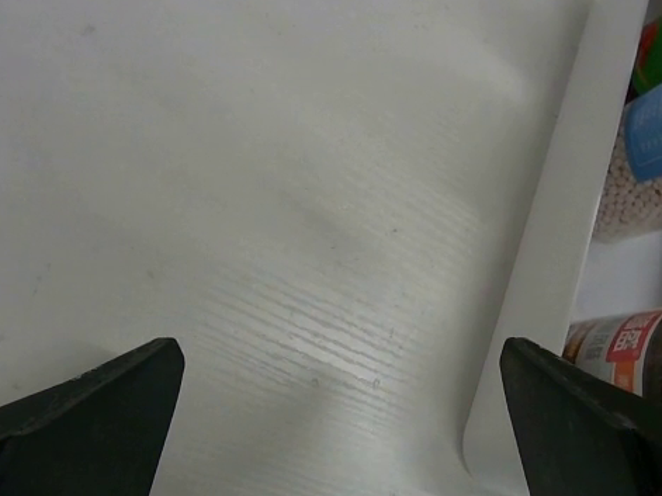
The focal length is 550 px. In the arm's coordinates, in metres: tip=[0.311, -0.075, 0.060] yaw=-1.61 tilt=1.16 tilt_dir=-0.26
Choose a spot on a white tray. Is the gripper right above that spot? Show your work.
White tray: at (568, 278)
Spot straight below the gripper: (282, 366)
Gap right in the image: about 0.095 m
Gap up in the image: about 0.032 m
Image right, in the arm's axes = (cos(yaw), sin(yaw)) = (cos(-1.61), sin(-1.61)) = (-0.039, -0.999)
Image up, in the arm's axes = (-sin(yaw), cos(yaw)) = (0.999, -0.039)
Move = gap right * image right + gap up * image up = 0.095 * (-0.039, -0.999) + 0.032 * (0.999, -0.039) = (0.028, -0.096) m
Target = tip + move = (0.311, -0.075) + (0.028, -0.096) = (0.339, -0.171) m
Length of the move = sqrt(0.028^2 + (-0.096)^2) = 0.100 m
Lined up (within 0.02 m)? 0.100 >= 0.02, so no
